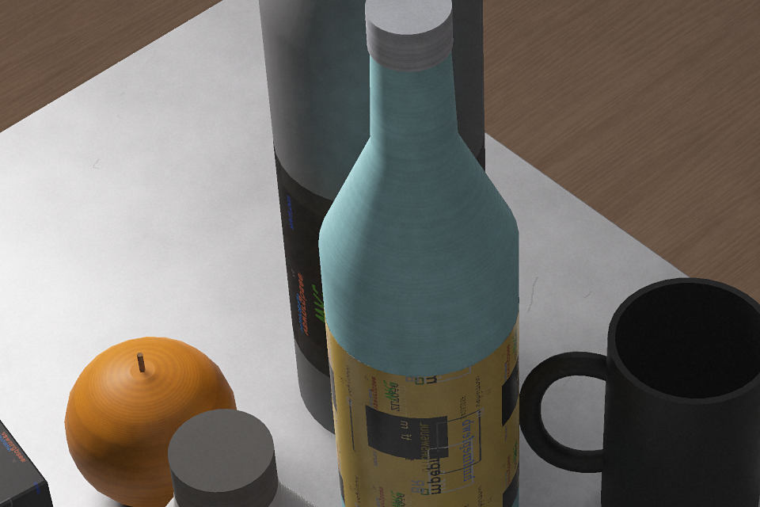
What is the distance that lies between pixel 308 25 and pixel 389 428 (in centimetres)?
15.9

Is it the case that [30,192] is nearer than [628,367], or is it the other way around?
[628,367]

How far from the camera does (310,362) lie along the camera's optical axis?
104.0 centimetres

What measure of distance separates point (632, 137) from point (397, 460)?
51.43 inches

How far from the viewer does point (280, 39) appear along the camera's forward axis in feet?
2.96

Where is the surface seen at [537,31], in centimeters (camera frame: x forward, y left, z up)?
(230.8, -15.5, 21.8)

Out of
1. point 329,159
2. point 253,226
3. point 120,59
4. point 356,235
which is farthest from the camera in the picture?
point 120,59

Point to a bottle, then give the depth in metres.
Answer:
[421,289], 0.858 metres

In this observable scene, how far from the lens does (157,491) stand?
100.3cm

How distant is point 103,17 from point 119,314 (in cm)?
126.8

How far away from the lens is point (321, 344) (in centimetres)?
102.2

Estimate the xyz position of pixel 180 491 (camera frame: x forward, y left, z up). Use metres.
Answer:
(0.659, 0.056, -0.067)

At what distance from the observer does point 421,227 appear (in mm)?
849

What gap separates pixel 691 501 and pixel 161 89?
0.40 m

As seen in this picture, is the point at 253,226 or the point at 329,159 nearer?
the point at 329,159

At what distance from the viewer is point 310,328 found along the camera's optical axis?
102.1 cm

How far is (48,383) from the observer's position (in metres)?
1.09

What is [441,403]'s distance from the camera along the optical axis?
90.0cm
